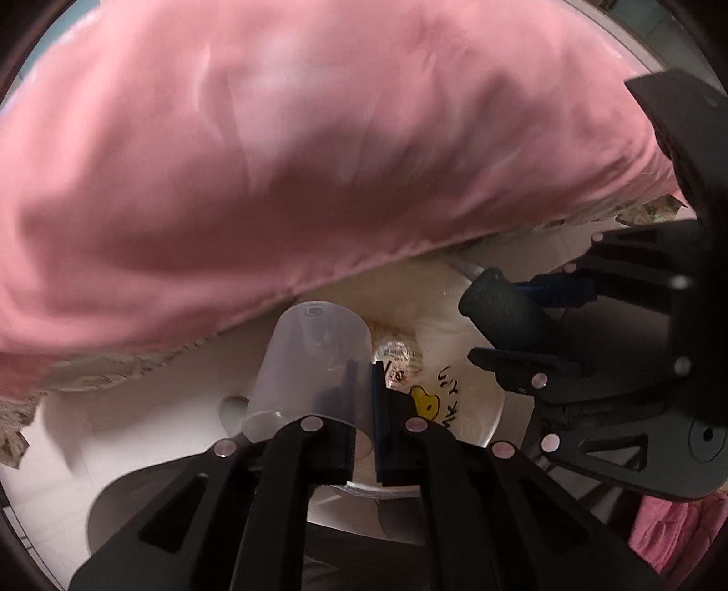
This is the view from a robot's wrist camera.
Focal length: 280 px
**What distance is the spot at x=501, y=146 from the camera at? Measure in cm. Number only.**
10.5

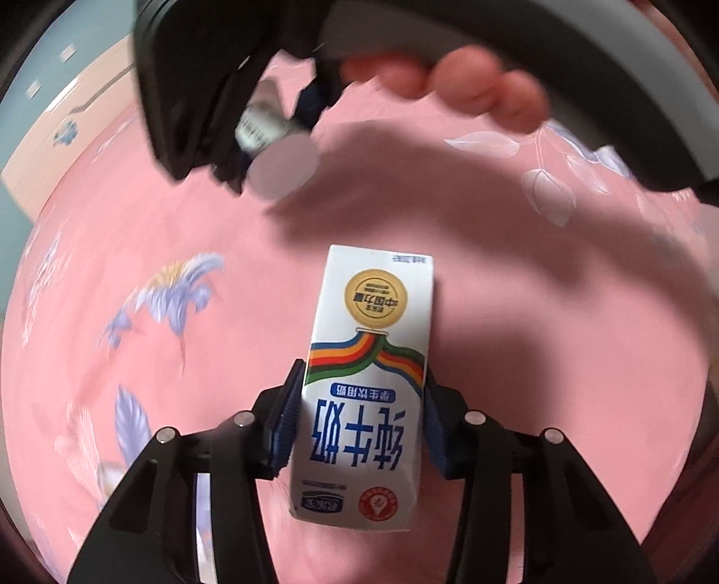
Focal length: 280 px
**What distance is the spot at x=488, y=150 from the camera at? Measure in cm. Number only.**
19.1

